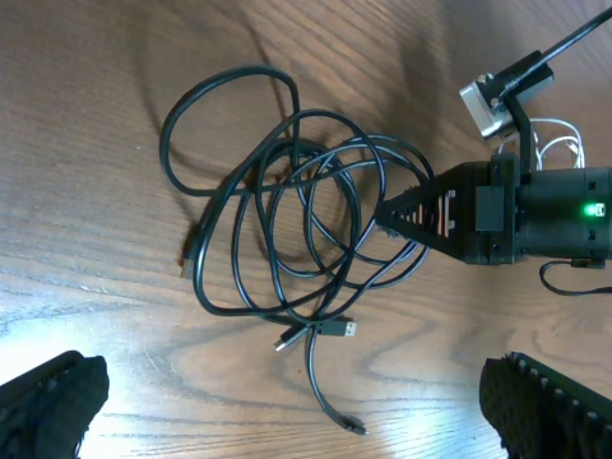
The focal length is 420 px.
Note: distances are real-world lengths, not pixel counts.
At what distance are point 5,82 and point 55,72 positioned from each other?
25 millimetres

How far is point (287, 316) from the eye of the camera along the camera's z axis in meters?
0.33

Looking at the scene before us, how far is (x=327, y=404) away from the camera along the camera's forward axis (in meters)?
0.36

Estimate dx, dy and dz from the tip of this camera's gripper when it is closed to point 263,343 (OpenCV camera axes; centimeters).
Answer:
(-3.0, 5.5, 22.7)

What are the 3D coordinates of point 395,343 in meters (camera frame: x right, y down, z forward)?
(0.088, 0.112, 0.410)

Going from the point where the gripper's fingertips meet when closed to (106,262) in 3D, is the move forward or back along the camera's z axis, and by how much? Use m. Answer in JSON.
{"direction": "forward", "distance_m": 0.157}

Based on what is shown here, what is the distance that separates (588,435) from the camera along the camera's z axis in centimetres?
6.4

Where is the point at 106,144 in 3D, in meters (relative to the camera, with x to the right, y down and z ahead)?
(-0.120, -0.051, 0.245)

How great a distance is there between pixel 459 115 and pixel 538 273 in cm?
26.3

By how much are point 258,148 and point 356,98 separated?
10.4cm

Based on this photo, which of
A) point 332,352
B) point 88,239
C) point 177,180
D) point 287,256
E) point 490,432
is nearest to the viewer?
point 88,239

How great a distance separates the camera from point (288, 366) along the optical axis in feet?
1.11

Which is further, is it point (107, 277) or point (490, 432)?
point (490, 432)

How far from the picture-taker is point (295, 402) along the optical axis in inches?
13.65

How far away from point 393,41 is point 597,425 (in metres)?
0.36

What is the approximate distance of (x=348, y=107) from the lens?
34.6cm

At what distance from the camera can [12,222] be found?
0.729ft

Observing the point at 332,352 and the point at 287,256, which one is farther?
the point at 332,352

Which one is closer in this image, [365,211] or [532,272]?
[365,211]

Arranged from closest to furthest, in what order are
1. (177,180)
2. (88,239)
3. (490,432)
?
1. (88,239)
2. (177,180)
3. (490,432)

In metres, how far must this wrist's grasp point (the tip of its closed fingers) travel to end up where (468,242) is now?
0.18

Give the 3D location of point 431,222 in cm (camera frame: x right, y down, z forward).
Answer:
(9.0, -0.5, 29.9)

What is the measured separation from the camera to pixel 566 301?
61.1 cm

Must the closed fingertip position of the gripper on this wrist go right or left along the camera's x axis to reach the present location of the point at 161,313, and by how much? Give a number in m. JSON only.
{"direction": "left", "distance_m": 0.094}

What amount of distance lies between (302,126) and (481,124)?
0.420 ft

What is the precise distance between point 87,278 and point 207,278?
77mm

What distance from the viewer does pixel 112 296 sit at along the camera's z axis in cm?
25.6
